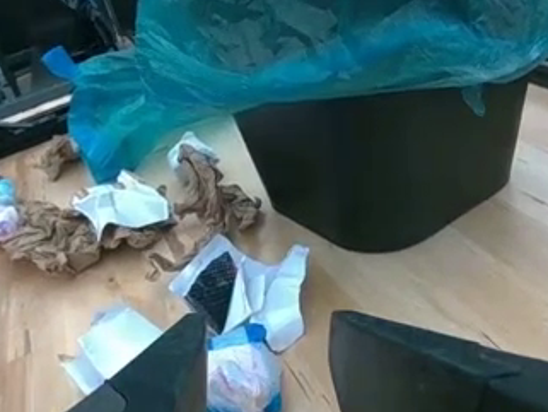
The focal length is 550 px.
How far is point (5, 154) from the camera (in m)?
0.735
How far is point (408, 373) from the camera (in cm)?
7.5
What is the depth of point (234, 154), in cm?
54.4
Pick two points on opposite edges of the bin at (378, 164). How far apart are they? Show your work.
Physical span ≈ 17.0 cm
Edges: (265, 184), (513, 158)
Apparent span = sqrt((513 - 265)^2 + (184 - 158)^2) = 249 px
